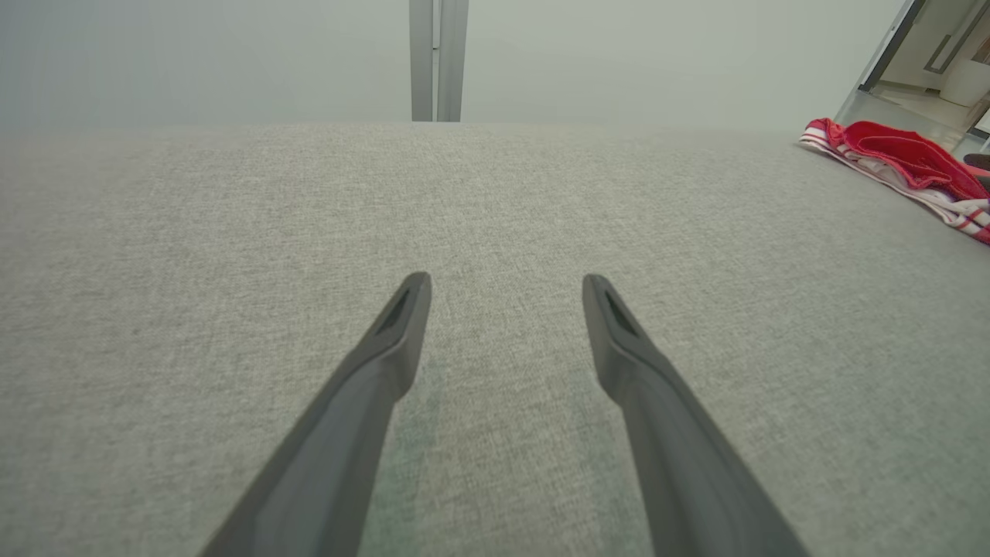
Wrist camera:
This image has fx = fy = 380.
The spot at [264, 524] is 1.8 in above the table.
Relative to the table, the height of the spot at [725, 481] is 2.0 in.
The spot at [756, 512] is 2.0 in above the table.
